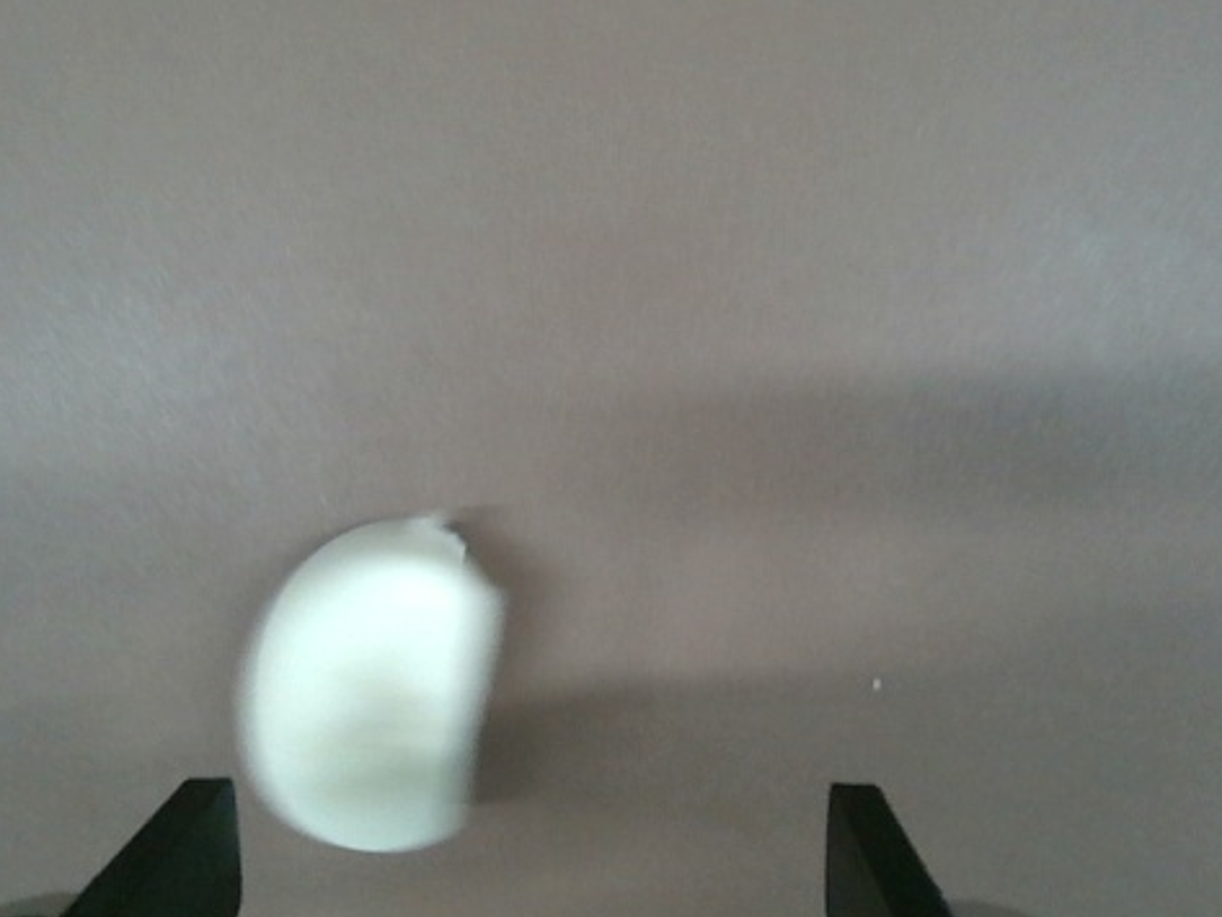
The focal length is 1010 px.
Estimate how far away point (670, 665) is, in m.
0.22
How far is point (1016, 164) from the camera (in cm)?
21.8
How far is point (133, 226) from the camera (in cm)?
21.5
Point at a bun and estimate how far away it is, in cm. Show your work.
Location: (373, 685)
Opposite edges: (334, 846), (397, 519)
Apparent size = √((397 − 334)² + (846 − 519)²) = 333 px
Physical size ≈ 7.0 cm
Depth = focal length × physical size ÷ apparent size = 1010 × 7.0 ÷ 333 = 21.2 cm
